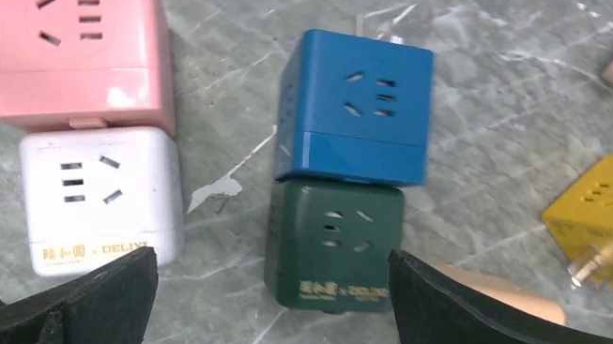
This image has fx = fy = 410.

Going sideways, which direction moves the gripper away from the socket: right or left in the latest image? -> left
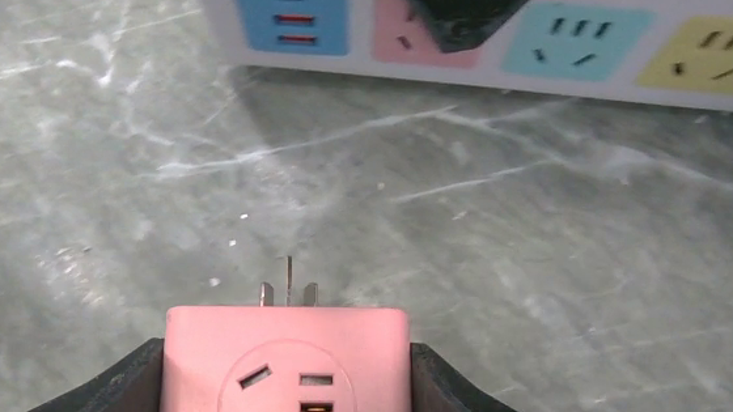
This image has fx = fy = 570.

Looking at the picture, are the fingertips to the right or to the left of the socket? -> left
